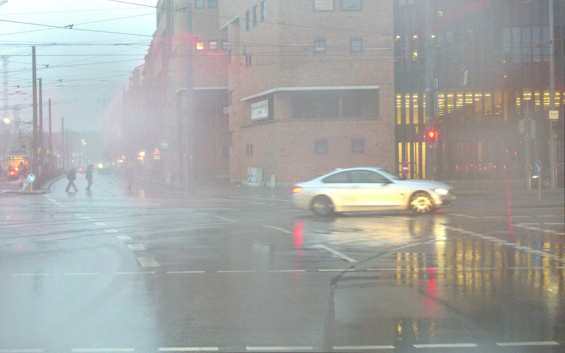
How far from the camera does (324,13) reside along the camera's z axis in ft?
218

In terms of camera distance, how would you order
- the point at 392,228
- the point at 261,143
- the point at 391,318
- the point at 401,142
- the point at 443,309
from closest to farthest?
the point at 391,318
the point at 443,309
the point at 392,228
the point at 401,142
the point at 261,143

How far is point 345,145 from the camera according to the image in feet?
218

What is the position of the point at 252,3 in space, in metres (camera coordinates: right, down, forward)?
(-2.15, -12.71, 76.18)

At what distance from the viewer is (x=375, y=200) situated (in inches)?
1101

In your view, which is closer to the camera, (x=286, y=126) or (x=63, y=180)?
(x=63, y=180)

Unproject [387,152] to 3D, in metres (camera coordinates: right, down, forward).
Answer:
(7.07, -1.36, 66.34)

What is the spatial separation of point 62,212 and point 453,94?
1018 inches

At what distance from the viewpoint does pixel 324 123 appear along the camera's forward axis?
6665 centimetres

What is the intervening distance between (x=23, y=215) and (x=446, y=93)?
82.2 ft

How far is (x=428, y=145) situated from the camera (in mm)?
66120

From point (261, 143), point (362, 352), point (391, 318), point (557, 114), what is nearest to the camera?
point (362, 352)

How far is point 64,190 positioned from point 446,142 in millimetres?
22174

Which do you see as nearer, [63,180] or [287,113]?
[63,180]

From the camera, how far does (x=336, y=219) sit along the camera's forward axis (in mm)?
28363

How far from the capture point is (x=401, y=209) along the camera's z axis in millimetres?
27832

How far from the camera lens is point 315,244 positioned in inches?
1125

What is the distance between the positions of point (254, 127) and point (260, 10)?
876cm

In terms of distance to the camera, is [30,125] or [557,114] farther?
[30,125]

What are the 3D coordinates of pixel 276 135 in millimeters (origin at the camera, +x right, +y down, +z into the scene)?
(-274, -2584, 69772)

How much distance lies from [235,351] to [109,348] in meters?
1.02

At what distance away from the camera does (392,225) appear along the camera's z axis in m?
27.8

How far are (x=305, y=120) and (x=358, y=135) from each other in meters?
3.63
